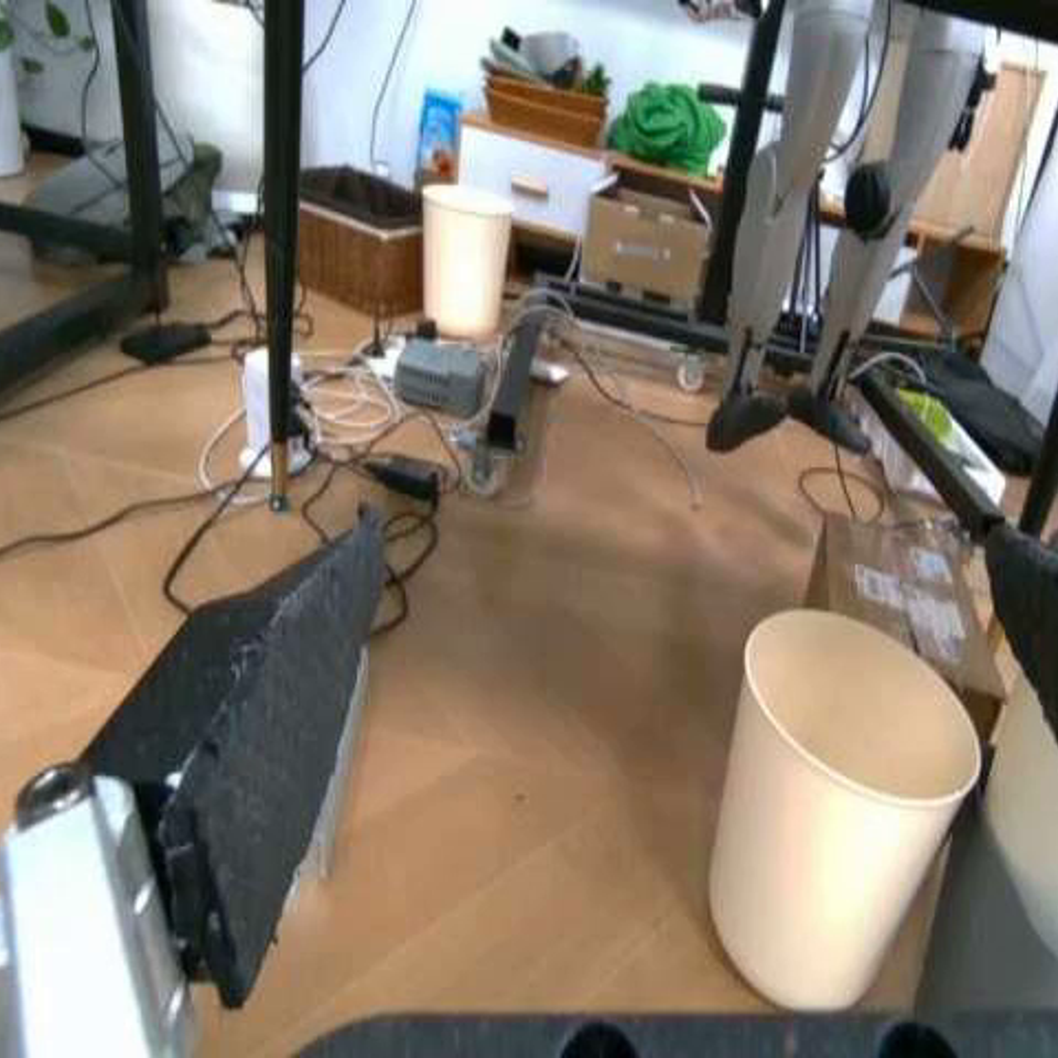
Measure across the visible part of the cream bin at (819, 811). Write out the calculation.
True span ≈ 20.4 cm
Edge pixels: (722, 796), (946, 832)
Span in the image = √((946 - 722)² + (832 - 796)²) = 227 px
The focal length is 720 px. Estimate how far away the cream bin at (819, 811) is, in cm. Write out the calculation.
Distance from the camera = focal length × true span / span in the image = 720 × 20.4 / 227 = 64.7 cm
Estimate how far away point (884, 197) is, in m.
1.220
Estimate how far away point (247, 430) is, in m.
1.372
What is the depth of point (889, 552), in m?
1.050
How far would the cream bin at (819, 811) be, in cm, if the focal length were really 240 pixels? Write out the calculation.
Distance from the camera = focal length × true span / span in the image = 240 × 20.4 / 227 = 21.6 cm
